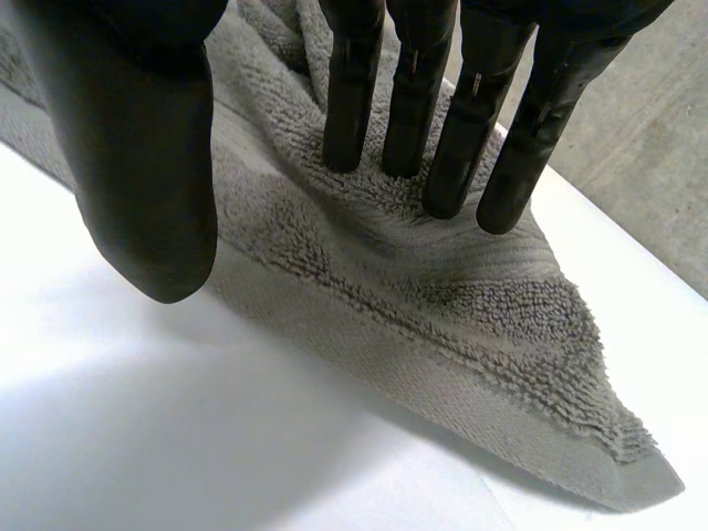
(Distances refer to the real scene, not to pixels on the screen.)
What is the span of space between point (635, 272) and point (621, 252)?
0.114 feet

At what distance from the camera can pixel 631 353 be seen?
0.340 m

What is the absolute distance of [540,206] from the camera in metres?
0.494

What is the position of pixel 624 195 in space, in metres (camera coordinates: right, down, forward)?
(0.362, -0.088, 0.570)

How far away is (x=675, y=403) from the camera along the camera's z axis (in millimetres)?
311

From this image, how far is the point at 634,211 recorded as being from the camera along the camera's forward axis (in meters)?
0.563

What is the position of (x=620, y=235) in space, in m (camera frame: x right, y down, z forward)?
(0.340, -0.034, 0.545)

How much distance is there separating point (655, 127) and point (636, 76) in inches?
2.81

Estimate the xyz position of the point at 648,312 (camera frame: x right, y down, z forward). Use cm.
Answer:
(28.5, 4.8, 41.1)

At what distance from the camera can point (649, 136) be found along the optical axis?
1.794ft

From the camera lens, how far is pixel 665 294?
46.5 centimetres

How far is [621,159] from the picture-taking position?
1.870 feet

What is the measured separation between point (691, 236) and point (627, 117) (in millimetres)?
170

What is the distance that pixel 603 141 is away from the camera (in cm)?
58.3

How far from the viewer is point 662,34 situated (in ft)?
1.744
